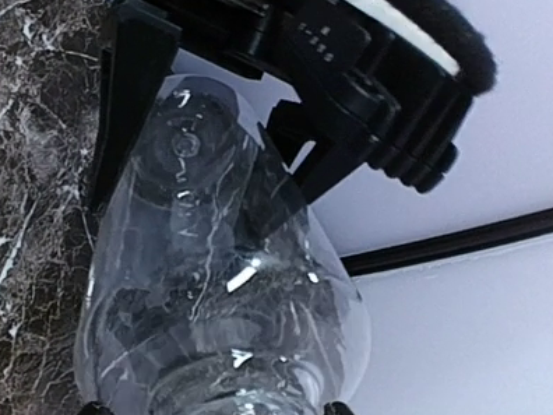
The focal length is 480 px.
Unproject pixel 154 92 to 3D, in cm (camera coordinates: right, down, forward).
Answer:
(-3.8, -3.6, 14.4)

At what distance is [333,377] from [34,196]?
34.3 centimetres

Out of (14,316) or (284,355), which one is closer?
(284,355)

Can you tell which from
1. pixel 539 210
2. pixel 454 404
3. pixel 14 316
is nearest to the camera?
pixel 14 316

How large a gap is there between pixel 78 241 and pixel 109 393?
32.9cm

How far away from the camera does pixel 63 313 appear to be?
1.185 ft

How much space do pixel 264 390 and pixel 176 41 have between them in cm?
10.3

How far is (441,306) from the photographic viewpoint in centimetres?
73.4

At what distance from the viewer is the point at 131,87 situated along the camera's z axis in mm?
143

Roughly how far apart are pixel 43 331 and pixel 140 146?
26.5 centimetres

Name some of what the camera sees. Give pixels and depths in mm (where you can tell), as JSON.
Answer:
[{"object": "pale wall", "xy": [535, 377], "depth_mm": 575}, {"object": "clear bottle", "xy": [214, 294]}]

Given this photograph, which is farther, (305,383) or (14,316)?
(14,316)

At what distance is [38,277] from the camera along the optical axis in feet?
1.14

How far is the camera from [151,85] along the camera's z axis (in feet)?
0.47

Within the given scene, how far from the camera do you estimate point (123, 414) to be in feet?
0.29

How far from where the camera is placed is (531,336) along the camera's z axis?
24.29 inches

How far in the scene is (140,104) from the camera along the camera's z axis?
145mm

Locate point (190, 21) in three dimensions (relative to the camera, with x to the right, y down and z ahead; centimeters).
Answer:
(-2.8, -6.2, 15.0)
